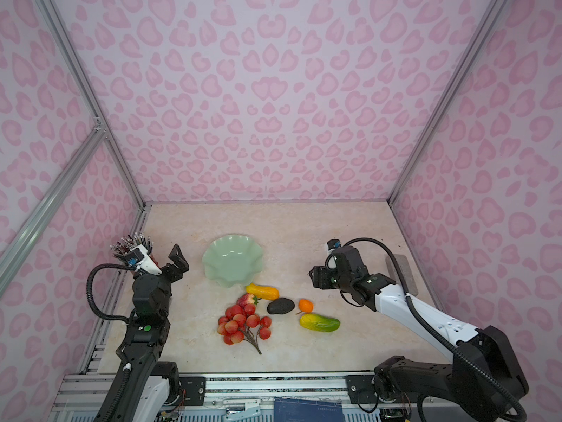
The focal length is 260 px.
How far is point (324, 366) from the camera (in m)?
0.80
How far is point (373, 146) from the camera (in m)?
1.06
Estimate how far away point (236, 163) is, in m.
1.11
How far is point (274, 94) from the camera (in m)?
0.91
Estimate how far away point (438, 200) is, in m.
0.98
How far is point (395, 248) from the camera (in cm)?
107.0
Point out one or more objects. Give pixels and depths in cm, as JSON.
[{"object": "aluminium diagonal frame bar", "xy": [95, 136], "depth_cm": 89.3}]
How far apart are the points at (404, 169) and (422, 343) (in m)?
0.69
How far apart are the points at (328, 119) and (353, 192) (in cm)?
40.2
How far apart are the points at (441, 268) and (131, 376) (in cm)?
104.7
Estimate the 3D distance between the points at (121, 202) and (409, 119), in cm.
118.4
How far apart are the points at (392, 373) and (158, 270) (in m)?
0.63
